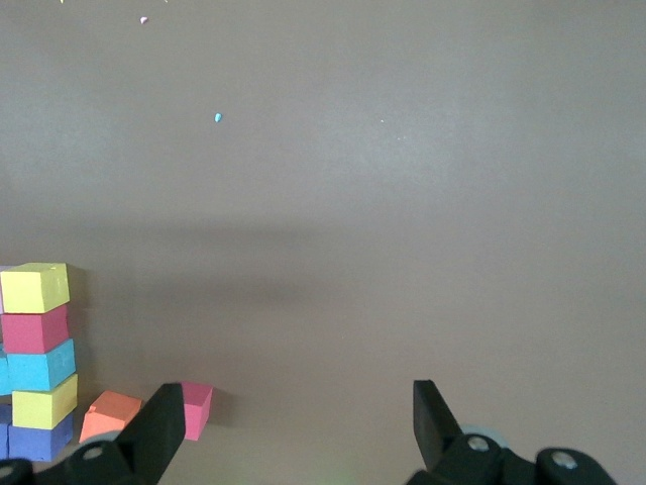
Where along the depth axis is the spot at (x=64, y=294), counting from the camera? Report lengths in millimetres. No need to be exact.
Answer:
The distance between the lens and the spot at (x=64, y=294) is 615 mm.
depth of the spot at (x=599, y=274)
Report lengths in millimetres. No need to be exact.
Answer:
From the viewpoint of this photo, the spot at (x=599, y=274) is 614 mm away.
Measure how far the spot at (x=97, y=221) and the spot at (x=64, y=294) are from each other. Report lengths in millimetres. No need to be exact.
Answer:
The 3D distance between the spot at (x=97, y=221) and the spot at (x=64, y=294) comes to 129 mm.
